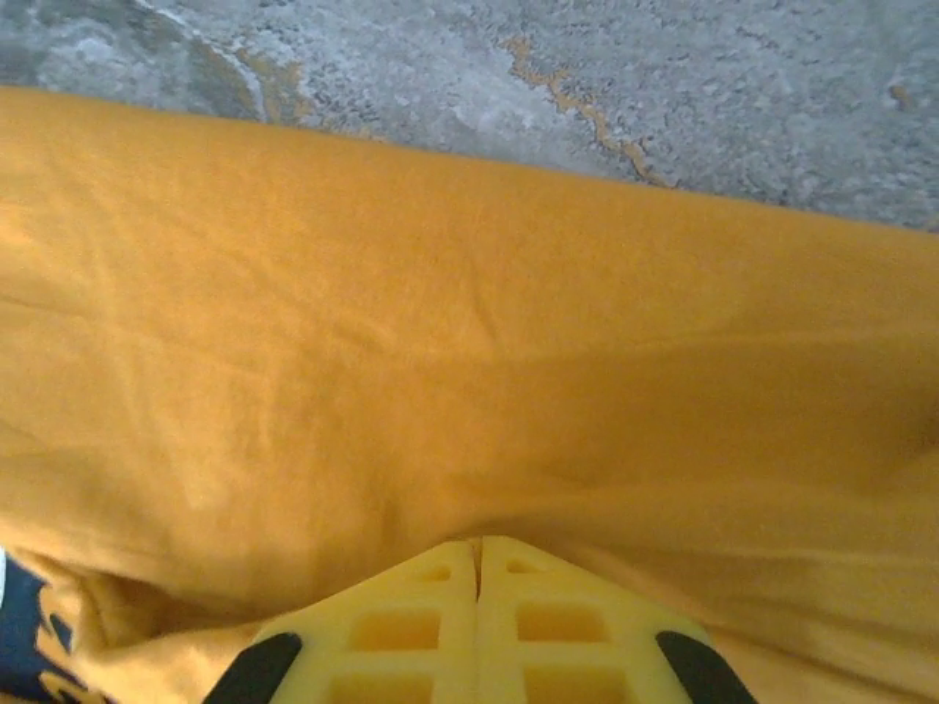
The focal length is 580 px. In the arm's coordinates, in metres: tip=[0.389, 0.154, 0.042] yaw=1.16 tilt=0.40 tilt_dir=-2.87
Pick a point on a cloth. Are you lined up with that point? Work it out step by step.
Cloth: pixel (304, 358)
Going straight down, the gripper lands at: (496, 532)
Offset right in the picture ~ -0.039 m
Offset up in the picture ~ 0.031 m
Picture right, in the arm's axes = (cos(yaw), sin(yaw)) = (cos(1.16), sin(1.16)) = (0.399, 0.917)
Picture up, in the arm's axes = (-sin(yaw), cos(yaw)) = (-0.917, 0.399)
Move = offset right * picture right + offset up * picture up = -0.039 * (0.399, 0.917) + 0.031 * (-0.917, 0.399) = (-0.044, -0.023) m
New position = tip + move = (0.389, 0.154) + (-0.044, -0.023) = (0.345, 0.131) m
Distance to move = sqrt((-0.044)**2 + (-0.023)**2) = 0.050 m
Lined up (within 0.02 m)? 0.050 >= 0.02, so no
